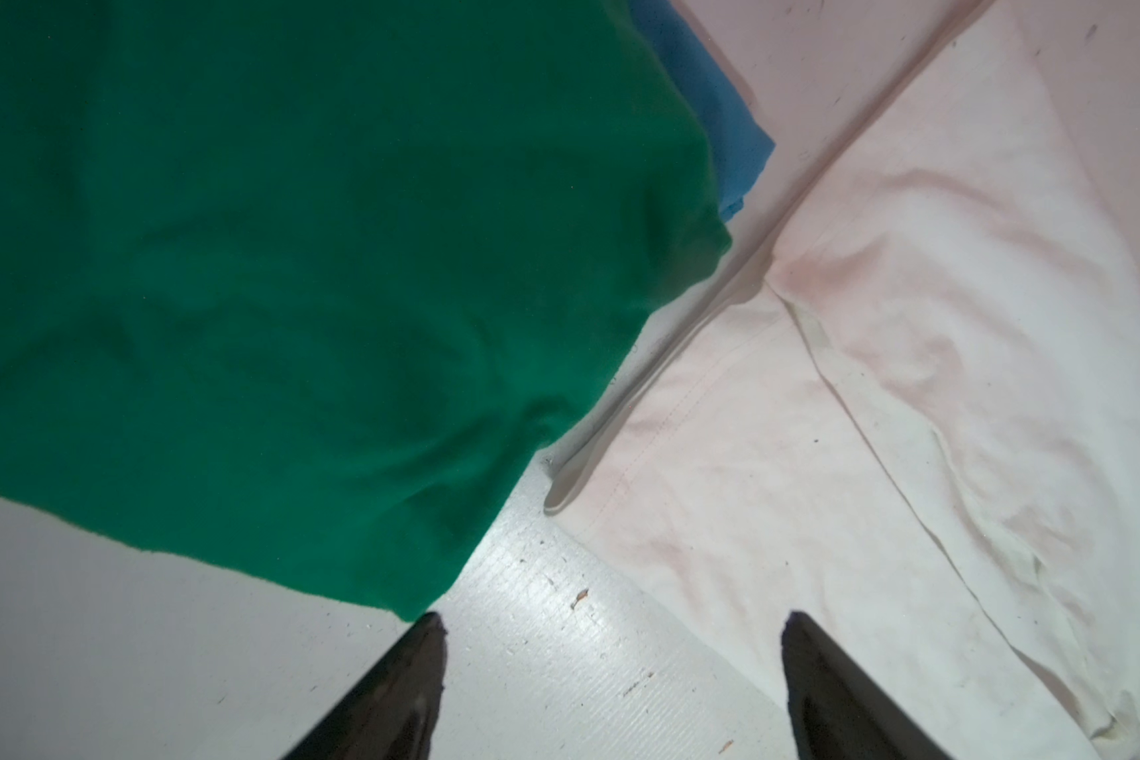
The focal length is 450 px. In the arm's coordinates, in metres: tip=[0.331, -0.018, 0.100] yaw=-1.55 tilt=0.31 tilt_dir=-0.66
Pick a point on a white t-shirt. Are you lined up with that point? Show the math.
White t-shirt: pixel (938, 411)
Going straight down, the gripper lands at: (568, 487)
Offset right in the picture ≈ 0.174 m
Offset up in the picture ≈ 0.015 m
Picture right, in the arm's axes = (cos(yaw), sin(yaw)) = (cos(-1.55), sin(-1.55)) = (0.021, -1.000)
Picture up, in the arm's axes = (-sin(yaw), cos(yaw)) = (1.000, 0.021)
Move = offset right × picture right + offset up × picture up = 0.174 × (0.021, -1.000) + 0.015 × (1.000, 0.021) = (0.019, -0.174) m
Target = tip + move = (0.331, -0.018) + (0.019, -0.174) = (0.350, -0.192) m
Length of the move = √(0.019² + (-0.174)²) = 0.175 m
Lined up (within 0.02 m)? 0.175 ≥ 0.02, so no
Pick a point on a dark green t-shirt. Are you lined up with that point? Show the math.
Dark green t-shirt: pixel (284, 273)
Going straight down, the gripper lands at: (568, 487)
Offset right in the picture ≈ -0.071 m
Offset up in the picture ≈ 0.071 m
Picture right, in the arm's axes = (cos(yaw), sin(yaw)) = (cos(-1.55), sin(-1.55)) = (0.021, -1.000)
Picture up, in the arm's axes = (-sin(yaw), cos(yaw)) = (1.000, 0.021)
Move = offset right × picture right + offset up × picture up = -0.071 × (0.021, -1.000) + 0.071 × (1.000, 0.021) = (0.070, 0.072) m
Target = tip + move = (0.331, -0.018) + (0.070, 0.072) = (0.401, 0.054) m
Length of the move = √(0.070² + 0.072²) = 0.100 m
Lined up (within 0.02 m)? 0.100 ≥ 0.02, so no
